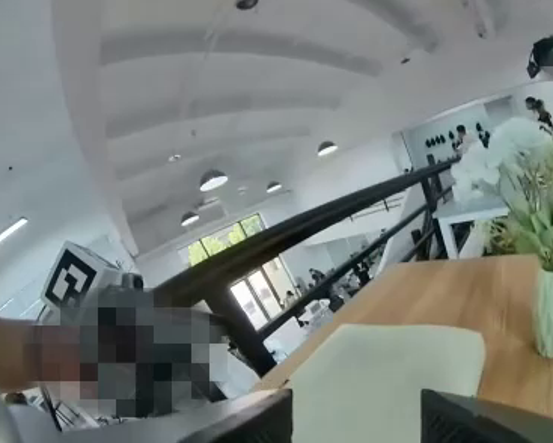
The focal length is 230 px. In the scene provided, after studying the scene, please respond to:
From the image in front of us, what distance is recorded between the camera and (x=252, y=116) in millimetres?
5415

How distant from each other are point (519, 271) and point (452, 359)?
333 millimetres

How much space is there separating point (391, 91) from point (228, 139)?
4.206 meters

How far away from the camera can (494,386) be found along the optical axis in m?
0.131

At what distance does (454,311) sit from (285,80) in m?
5.279

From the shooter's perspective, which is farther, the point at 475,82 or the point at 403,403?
the point at 475,82

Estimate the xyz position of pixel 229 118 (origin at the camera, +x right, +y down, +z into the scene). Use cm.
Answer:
(-106.4, -220.9, 512.2)

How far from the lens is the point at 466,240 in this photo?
1.632 m

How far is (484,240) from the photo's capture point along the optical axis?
1604 mm

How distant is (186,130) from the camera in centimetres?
479.9

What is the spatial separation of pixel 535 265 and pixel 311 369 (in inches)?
19.98

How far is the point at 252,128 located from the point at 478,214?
574.1 centimetres

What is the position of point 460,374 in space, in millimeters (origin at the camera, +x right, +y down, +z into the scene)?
(177, 150, 141)

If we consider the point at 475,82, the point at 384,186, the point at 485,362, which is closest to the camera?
the point at 485,362

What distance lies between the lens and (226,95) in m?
4.417

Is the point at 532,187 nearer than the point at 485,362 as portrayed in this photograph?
Yes

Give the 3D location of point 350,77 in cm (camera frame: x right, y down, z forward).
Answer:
(149.9, -353.9, 511.2)

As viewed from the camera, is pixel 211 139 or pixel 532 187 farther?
pixel 211 139

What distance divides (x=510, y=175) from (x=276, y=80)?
17.032 feet

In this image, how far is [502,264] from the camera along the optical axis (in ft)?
1.117

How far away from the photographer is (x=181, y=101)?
402.1 centimetres

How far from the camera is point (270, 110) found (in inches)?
214.74

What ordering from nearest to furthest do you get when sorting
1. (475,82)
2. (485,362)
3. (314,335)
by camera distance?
(485,362) → (314,335) → (475,82)
